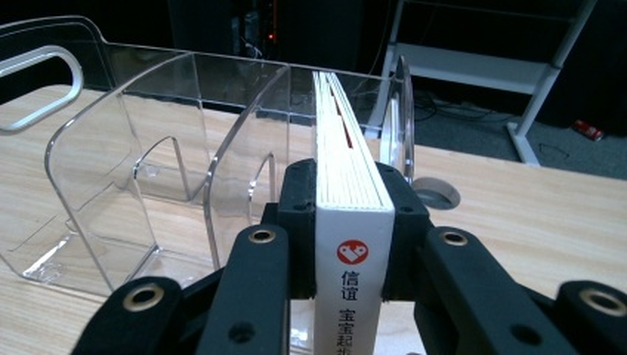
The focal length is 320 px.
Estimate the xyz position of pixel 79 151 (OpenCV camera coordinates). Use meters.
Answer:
(-0.120, -0.013, 0.164)

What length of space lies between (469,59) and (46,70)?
167.7 centimetres

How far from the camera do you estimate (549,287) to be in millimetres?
245

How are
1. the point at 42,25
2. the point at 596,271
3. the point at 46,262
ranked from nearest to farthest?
1. the point at 42,25
2. the point at 46,262
3. the point at 596,271

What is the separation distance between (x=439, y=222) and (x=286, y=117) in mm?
168

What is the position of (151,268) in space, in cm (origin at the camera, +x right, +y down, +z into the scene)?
(-11.9, 6.8, 23.7)

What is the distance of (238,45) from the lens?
1.609 m

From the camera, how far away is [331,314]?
84mm

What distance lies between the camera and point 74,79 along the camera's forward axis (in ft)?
0.786

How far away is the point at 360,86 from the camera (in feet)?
0.735

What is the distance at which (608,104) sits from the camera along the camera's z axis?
5.752 feet

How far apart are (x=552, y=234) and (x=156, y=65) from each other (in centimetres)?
35.1

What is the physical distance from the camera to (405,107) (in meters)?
0.146

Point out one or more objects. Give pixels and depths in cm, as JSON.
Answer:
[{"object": "thin white book", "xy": [348, 184], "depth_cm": 8.2}]

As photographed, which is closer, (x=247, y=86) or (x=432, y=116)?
(x=247, y=86)

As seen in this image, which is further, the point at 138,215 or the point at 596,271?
the point at 596,271

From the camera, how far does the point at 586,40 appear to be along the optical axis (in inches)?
63.48

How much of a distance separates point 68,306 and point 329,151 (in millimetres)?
226
